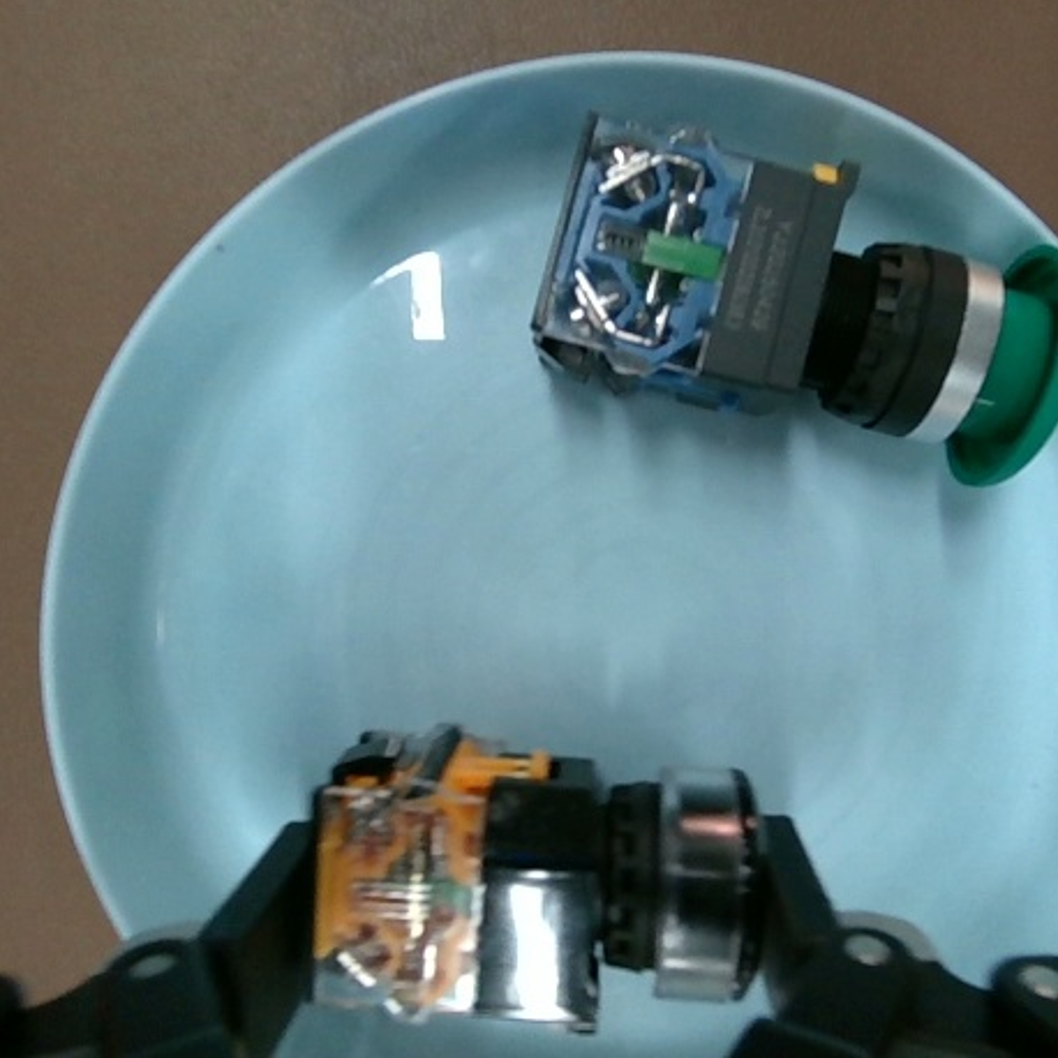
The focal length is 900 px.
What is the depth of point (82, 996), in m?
0.106
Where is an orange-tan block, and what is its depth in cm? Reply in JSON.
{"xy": [391, 874], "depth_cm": 12.1}
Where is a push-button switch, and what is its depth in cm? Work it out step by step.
Position in the image: (777, 296)
Edge pixels: (792, 394), (854, 162)
Size in pixels = sqrt((854 - 792)**2 + (394 - 162)**2) = 240 px
Real size ~ 3.5 cm
Distance from the camera = focal length * real size / size in pixels = 900 * 3.5 / 240 = 13.1 cm
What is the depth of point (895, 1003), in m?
0.100
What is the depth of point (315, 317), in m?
0.147
